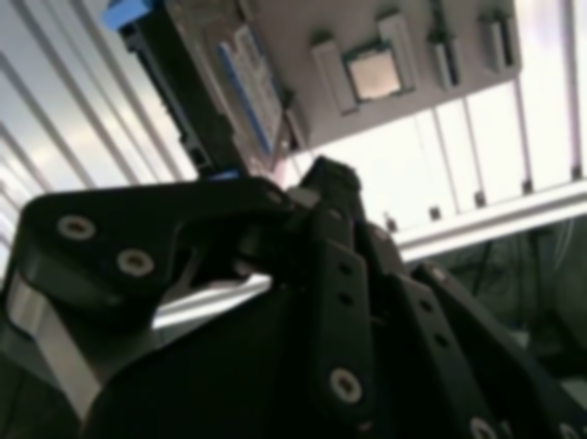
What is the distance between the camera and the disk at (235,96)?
18.8cm
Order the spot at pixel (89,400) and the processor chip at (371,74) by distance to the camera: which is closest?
the spot at pixel (89,400)
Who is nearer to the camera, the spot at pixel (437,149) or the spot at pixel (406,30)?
the spot at pixel (406,30)
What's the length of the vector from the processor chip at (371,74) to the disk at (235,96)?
13.7cm
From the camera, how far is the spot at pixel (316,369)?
6.4cm
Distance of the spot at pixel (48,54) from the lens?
31.2cm
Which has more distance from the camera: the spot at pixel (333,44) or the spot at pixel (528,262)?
the spot at pixel (528,262)
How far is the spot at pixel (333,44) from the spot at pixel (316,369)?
25.8cm
